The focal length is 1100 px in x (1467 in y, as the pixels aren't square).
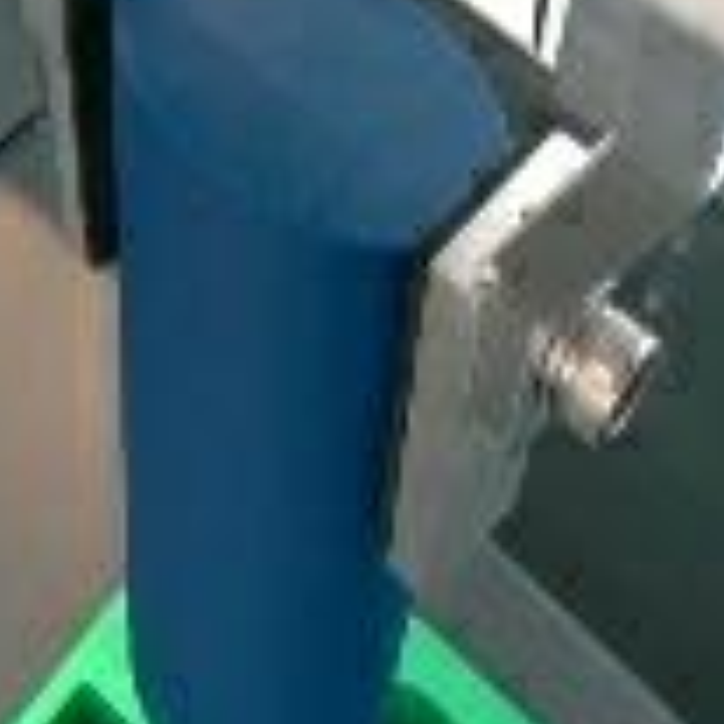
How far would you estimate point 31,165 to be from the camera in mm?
579

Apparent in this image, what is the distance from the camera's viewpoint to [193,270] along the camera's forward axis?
0.426 feet

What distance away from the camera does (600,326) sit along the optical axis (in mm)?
116

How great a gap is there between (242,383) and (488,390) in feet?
0.104

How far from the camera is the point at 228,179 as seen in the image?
122mm

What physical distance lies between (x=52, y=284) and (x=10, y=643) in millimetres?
152

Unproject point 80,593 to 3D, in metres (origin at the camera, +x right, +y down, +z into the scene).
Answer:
(-0.122, 0.075, 0.461)

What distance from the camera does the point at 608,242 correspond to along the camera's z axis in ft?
0.372

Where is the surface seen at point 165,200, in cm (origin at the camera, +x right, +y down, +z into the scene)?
(-2.3, -1.4, 13.0)

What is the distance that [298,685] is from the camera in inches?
6.42

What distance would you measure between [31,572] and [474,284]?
38.9cm

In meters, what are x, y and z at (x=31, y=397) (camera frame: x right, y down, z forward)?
(-0.156, 0.012, 0.508)

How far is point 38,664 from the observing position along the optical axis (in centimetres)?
44.3

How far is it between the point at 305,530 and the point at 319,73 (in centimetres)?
4.4

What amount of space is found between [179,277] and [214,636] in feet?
0.153

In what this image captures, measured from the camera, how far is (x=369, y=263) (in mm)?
123

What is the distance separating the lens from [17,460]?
49.0cm
